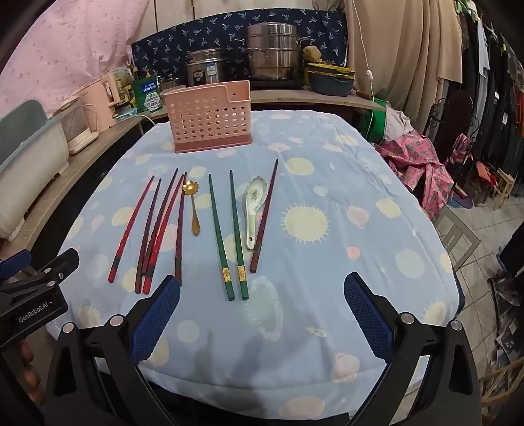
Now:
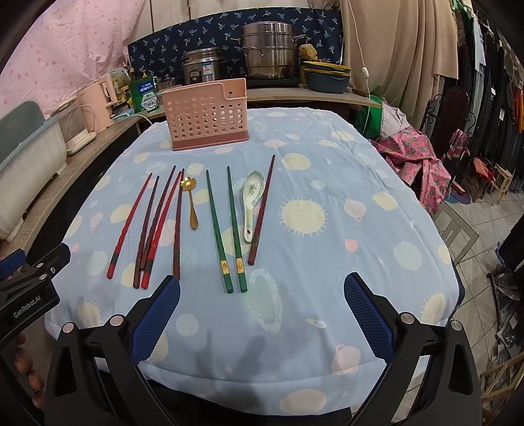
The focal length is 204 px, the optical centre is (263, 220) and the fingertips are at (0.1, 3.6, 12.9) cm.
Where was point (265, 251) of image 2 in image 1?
[267, 258]
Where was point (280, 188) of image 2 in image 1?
[283, 193]
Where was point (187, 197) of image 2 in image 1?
[189, 202]
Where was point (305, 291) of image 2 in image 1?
[306, 299]
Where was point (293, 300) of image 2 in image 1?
[294, 309]
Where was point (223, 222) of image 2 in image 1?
[225, 227]
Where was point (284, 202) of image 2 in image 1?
[286, 208]
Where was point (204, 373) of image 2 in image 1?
[204, 379]
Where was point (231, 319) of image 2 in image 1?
[232, 326]
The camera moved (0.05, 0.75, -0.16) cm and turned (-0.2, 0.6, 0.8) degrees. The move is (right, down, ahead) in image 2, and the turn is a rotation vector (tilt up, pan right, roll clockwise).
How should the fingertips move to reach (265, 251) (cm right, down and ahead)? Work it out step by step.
Match in image 1: (267, 258)
Lens distortion: small
With the camera's turn undone = (267, 258) rotated by (0.2, -0.6, -0.8) degrees = (265, 257)
Shift in y = 257 − 251 = 6 px, too small to triangulate
Depth ≈ 24.0 cm
Right of the camera = (x − centre x) × depth / focal length = (265 − 263) × 24.0 / 204 = 0.2 cm
Down from the camera = (y − centre y) × depth / focal length = (251 − 220) × 24.0 / 204 = 3.6 cm
Offset = (right, down, depth) − fingertips = (0.2, 3.6, 24.0) − (0.1, 3.6, 12.9) = (0.1, 0.0, 11.1) cm
Between the fingers? no
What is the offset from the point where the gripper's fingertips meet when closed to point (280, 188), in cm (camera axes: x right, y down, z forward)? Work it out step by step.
Match in image 1: (283, 193)
Lens distortion: small
With the camera's turn undone = (283, 193) rotated by (0.2, -0.6, -0.8) degrees = (280, 192)
Shift in y = 192 − 188 = 4 px, too small to triangulate
Depth ≈ 31.8 cm
Right of the camera = (x − centre x) × depth / focal length = (280 − 263) × 31.8 / 204 = 2.6 cm
Down from the camera = (y − centre y) × depth / focal length = (188 − 220) × 31.8 / 204 = -5.0 cm
Offset = (right, down, depth) − fingertips = (2.6, -5.0, 31.8) − (0.1, 3.6, 12.9) = (2.5, -8.6, 18.9) cm
Between the fingers? no
